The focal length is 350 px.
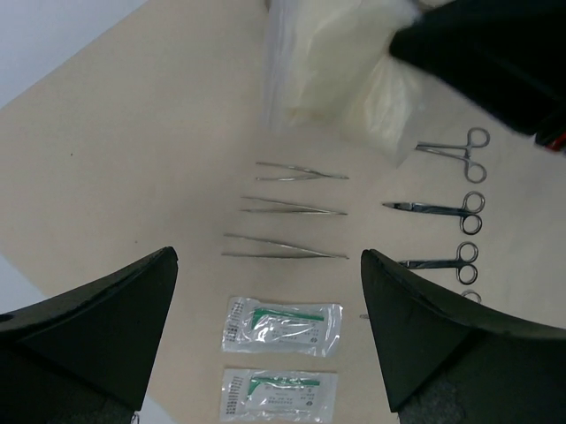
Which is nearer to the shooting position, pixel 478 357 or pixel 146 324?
pixel 478 357

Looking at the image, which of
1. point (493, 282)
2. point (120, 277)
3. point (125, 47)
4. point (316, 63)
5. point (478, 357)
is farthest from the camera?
point (493, 282)

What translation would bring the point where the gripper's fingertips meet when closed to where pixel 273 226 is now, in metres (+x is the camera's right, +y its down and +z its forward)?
(-0.003, -0.006, 0.222)

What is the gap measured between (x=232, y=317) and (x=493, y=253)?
0.325m

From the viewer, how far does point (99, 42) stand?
32.9cm

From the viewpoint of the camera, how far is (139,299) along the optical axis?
4.35 inches

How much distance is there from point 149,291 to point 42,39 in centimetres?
32.8

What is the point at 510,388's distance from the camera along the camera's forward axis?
2.19 inches

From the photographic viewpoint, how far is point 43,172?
1.067 ft

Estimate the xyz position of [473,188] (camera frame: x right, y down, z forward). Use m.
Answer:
(0.231, -0.033, 0.414)

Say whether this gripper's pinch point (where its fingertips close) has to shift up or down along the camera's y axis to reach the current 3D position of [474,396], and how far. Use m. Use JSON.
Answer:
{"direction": "down", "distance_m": 0.016}

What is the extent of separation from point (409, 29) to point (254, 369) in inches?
13.53

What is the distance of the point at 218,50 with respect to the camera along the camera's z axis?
0.351 m

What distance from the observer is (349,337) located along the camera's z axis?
15.55 inches

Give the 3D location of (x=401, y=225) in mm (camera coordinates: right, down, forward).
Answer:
(138, 11, 399)

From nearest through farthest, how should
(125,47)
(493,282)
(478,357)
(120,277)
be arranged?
(478,357) < (120,277) < (125,47) < (493,282)

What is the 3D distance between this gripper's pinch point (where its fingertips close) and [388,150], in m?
0.092

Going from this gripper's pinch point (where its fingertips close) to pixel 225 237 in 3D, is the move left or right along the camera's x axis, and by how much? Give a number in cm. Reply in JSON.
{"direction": "left", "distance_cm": 5.2}

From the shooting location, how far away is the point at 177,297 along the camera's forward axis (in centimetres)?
35.6

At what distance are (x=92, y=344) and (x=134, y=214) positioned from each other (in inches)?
11.02

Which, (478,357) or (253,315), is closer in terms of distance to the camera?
(478,357)

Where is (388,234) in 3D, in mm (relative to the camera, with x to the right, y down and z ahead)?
(123, 21, 397)

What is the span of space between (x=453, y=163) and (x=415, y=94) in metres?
0.258

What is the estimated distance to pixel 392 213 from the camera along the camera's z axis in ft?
1.300

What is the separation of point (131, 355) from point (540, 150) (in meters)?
0.508

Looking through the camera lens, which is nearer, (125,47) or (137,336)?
(137,336)

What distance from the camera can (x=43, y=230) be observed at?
328mm
